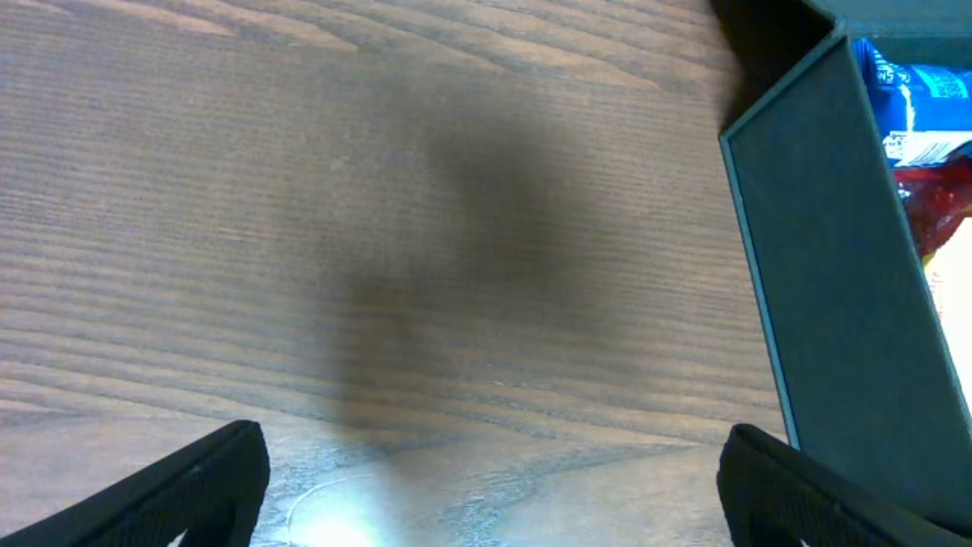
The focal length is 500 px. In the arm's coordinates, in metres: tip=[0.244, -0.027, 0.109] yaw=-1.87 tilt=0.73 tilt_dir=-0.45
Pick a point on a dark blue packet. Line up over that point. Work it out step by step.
Dark blue packet: pixel (919, 93)
Going straight down, the gripper lands at: (449, 426)
Error right in the picture ≈ 0.183 m
Error up in the picture ≈ 0.134 m
Picture right, in the arm's axes = (cos(yaw), sin(yaw)) = (cos(-1.87), sin(-1.87)) = (-0.295, -0.956)
Picture up, in the arm's axes = (-sin(yaw), cos(yaw)) = (0.956, -0.295)
Move = error right × picture right + error up × picture up = 0.183 × (-0.295, -0.956) + 0.134 × (0.956, -0.295) = (0.074, -0.214) m
Goal = tip + move = (0.244, -0.027) + (0.074, -0.214) = (0.318, -0.241) m
Distance to move = √(0.074² + (-0.214)²) = 0.226 m
Lined up to begin with (within 0.02 m)? 0.226 ≥ 0.02, so no
